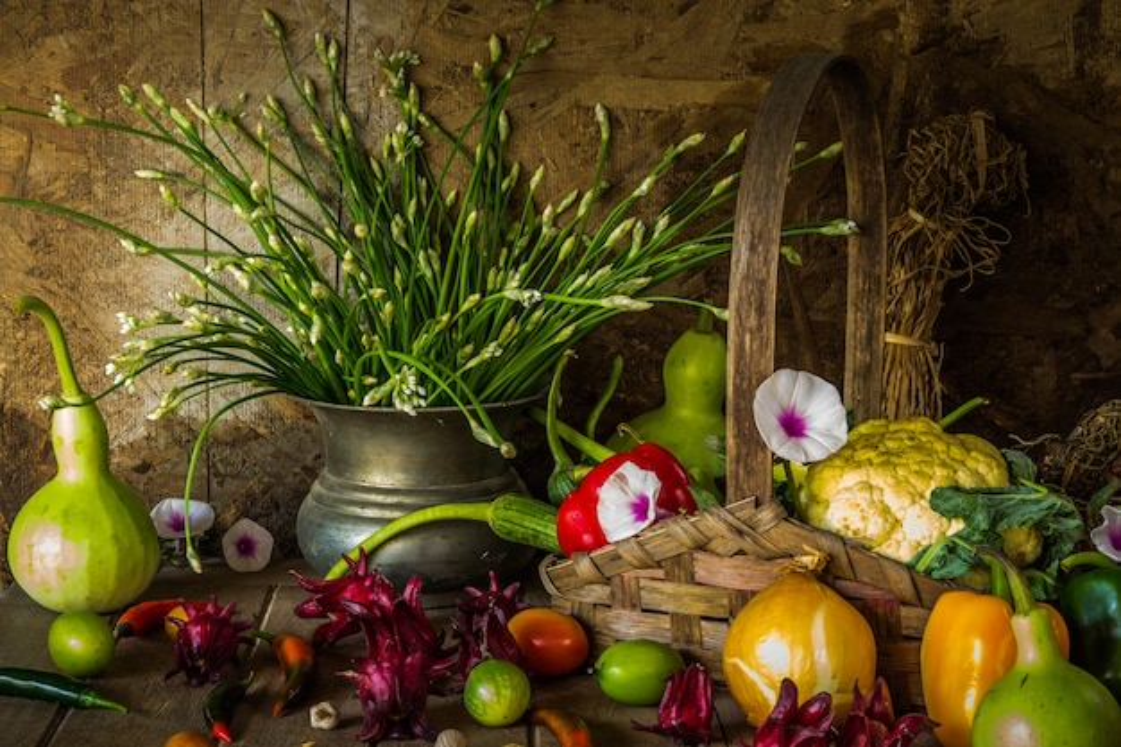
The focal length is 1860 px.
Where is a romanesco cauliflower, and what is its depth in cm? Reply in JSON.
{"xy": [896, 484], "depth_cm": 112.0}
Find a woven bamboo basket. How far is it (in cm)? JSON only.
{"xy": [754, 523], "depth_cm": 109.0}
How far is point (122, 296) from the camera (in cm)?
138.7
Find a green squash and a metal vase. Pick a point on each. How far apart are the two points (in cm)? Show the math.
Green squash: at (79, 511), depth ≈ 121.8 cm
Metal vase: at (403, 486), depth ≈ 126.3 cm
Offset in the image plane ≈ 20.9 cm
Depth offset = 126.3 - 121.8 = 4.5 cm
Total distance = √(offset in the image plane² + depth offset²) = √(20.9² + 4.5²) = 21.4 cm
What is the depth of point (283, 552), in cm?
143.1
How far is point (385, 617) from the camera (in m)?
1.093
